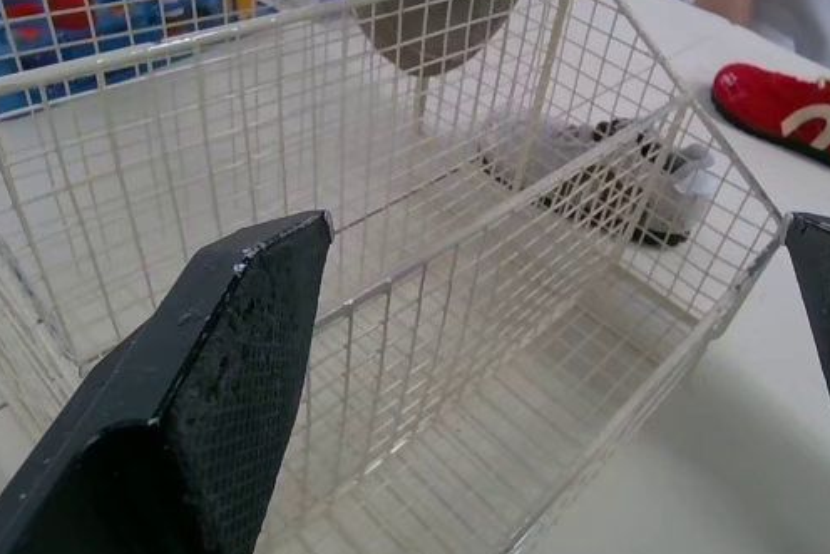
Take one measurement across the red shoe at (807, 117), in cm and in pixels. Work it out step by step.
Actual span: about 6.3 cm
Edge pixels: (794, 150), (823, 78)
Apparent span = sqrt((823 - 794)^2 + (150 - 78)^2) = 78 px
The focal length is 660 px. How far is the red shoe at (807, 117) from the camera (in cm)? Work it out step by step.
Distance = focal length * actual span / apparent span = 660 * 6.3 / 78 = 53.3 cm
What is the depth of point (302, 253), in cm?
8.8
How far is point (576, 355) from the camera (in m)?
0.34
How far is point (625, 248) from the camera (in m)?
0.38
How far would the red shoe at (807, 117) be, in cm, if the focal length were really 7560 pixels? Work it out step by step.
Distance = focal length * actual span / apparent span = 7560 * 6.3 / 78 = 610.6 cm
